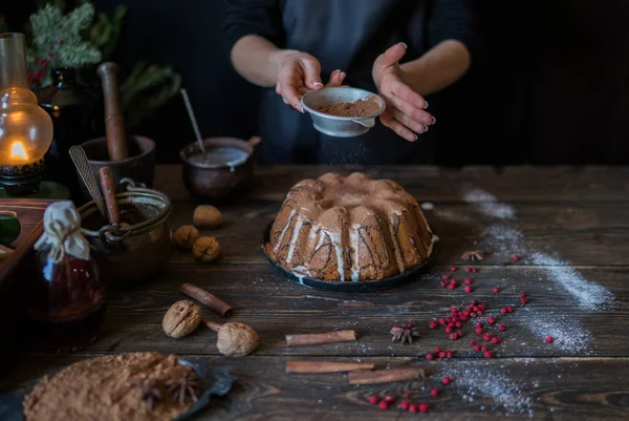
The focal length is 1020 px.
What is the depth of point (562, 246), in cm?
140.5
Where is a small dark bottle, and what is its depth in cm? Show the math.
Pixel: (64, 285)
Endpoints: (61, 202), (67, 352)
Span in pixels = √((67 − 61)² + (352 − 202)²) = 150 px
Actual span ≈ 16.7 cm
Depth = focal length × actual span / span in pixels = 1020 × 16.7 / 150 = 113.6 cm
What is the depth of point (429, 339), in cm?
119.7
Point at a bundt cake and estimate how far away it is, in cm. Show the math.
Pixel: (348, 229)
Endpoints: (270, 229), (430, 229)
Span in pixels = 430 − 270 = 160 px
Actual span ≈ 20.3 cm
Depth = focal length × actual span / span in pixels = 1020 × 20.3 / 160 = 129.4 cm
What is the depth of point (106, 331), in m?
1.201
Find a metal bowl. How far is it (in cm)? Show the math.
Pixel: (338, 121)
Endpoints: (301, 104), (381, 113)
Span in pixels = √((381 − 301)² + (113 − 104)²) = 81 px
Actual span ≈ 10.4 cm
Depth = focal length × actual span / span in pixels = 1020 × 10.4 / 81 = 131.0 cm
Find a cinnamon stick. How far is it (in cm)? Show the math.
Pixel: (326, 366)
Endpoints: (286, 366), (374, 366)
Span in pixels = 374 − 286 = 88 px
Actual span ≈ 9.9 cm
Depth = focal length × actual span / span in pixels = 1020 × 9.9 / 88 = 114.8 cm
